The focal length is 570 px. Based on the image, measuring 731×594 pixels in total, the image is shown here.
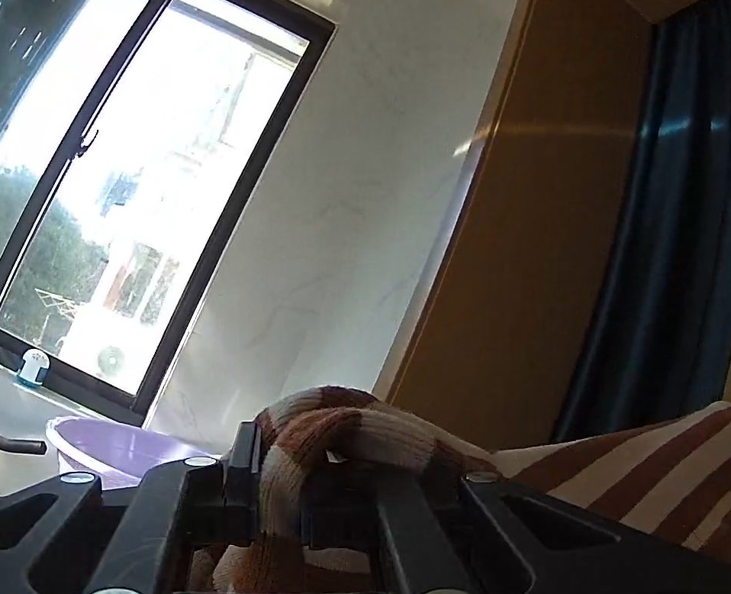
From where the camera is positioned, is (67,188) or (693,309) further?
(67,188)

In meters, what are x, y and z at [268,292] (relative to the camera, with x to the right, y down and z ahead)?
(-0.231, -0.010, 1.341)

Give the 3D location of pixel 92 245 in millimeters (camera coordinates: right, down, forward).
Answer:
(-689, -134, 1324)

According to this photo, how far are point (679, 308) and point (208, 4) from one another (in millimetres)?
1446

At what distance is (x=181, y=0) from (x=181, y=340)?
3.258 ft

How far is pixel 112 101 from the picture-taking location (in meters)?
1.358

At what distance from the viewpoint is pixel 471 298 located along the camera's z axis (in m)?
0.852

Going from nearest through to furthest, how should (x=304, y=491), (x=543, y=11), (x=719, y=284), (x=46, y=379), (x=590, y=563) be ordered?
(x=590, y=563)
(x=304, y=491)
(x=719, y=284)
(x=543, y=11)
(x=46, y=379)

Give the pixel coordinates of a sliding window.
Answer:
(125, 164)

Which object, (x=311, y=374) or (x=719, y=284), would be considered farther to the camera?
(x=311, y=374)

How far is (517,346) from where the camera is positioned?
0.876 meters

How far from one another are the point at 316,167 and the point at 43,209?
0.709 meters

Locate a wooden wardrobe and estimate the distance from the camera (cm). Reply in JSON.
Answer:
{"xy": [529, 225], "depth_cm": 90.2}

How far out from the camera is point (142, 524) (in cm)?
7.3

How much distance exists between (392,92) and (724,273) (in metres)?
0.972

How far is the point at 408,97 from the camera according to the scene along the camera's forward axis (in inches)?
57.27

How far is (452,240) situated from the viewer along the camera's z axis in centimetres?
85.3

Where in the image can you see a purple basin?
(117, 447)

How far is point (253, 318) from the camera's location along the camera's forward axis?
1326mm

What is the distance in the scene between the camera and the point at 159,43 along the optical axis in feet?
4.637
